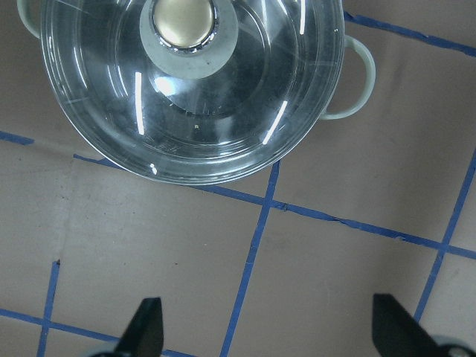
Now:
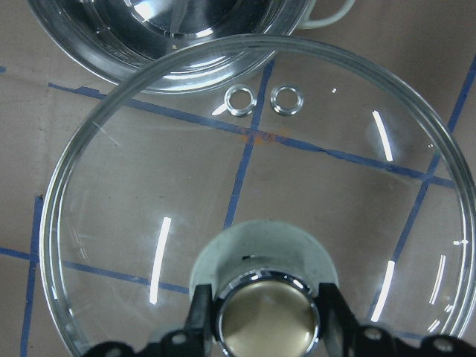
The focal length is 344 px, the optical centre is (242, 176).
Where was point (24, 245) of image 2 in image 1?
[38, 309]
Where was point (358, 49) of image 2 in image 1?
[368, 124]
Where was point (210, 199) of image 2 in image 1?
[224, 267]
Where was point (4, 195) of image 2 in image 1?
[22, 260]
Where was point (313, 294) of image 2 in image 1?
moved
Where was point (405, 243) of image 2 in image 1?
[423, 313]
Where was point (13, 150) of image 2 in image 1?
[34, 217]
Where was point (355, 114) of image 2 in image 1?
[368, 185]
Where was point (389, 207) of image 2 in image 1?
[405, 276]
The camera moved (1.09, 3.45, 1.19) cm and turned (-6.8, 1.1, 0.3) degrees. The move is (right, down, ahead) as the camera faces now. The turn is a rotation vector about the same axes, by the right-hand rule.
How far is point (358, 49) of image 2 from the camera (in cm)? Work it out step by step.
Match in image 1: (368, 124)
Lens distortion: small
With the camera's turn undone = (368, 124) rotated by (6.8, -1.1, -0.3) degrees = (363, 81)
Shift in y = 81 - 49 = 32 px
Pixels from centre = 81 - 176 = -95 px
Depth = (focal length · move down - pixels from centre · move ahead) / shift = (344 · 3.45 - (-95) · 1.19) / 32 = (1186.8 - (-113.05)) / 32 = 1299.85 / 32 = 40.6 cm
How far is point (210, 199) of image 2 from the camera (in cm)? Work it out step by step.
Match in image 1: (224, 267)
Lens distortion: small
With the camera's turn undone = (224, 267) rotated by (6.8, -1.1, -0.3) degrees = (218, 225)
Shift in y = 225 - 199 = 26 px
Pixels from centre = 225 - 176 = 49 px
Depth = (focal length · move down - pixels from centre · move ahead) / shift = (344 · 3.45 - 49 · 1.19) / 26 = (1186.8 - 58.31) / 26 = 1128.49 / 26 = 43.4 cm
